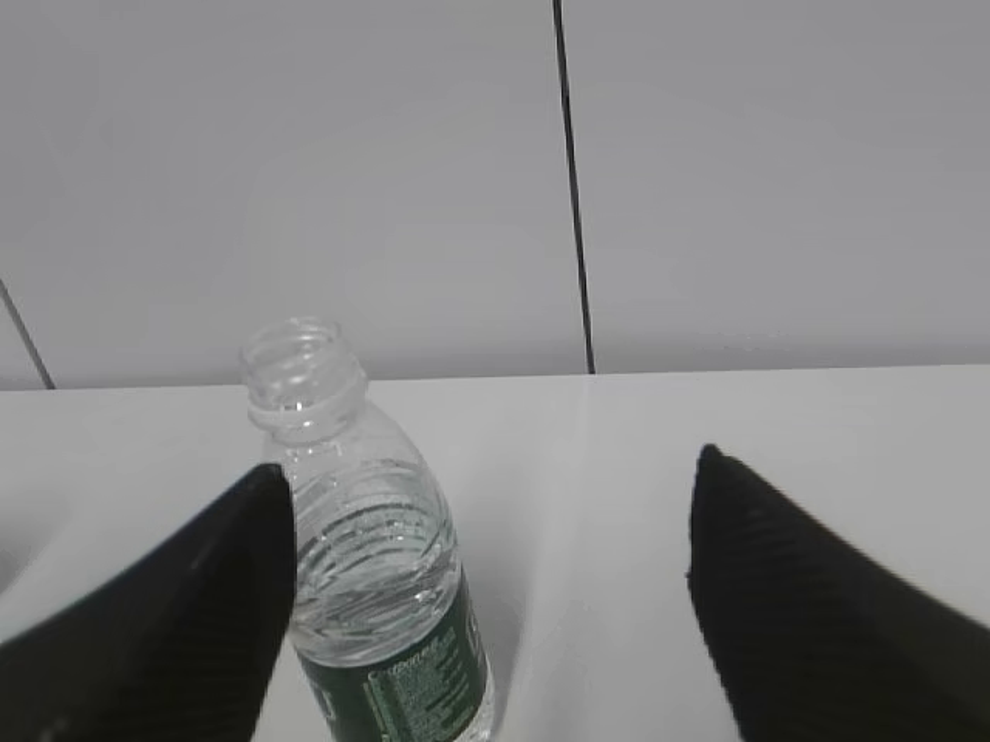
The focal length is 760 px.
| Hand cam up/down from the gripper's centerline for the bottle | down |
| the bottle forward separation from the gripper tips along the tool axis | 74 millimeters |
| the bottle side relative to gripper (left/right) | left |
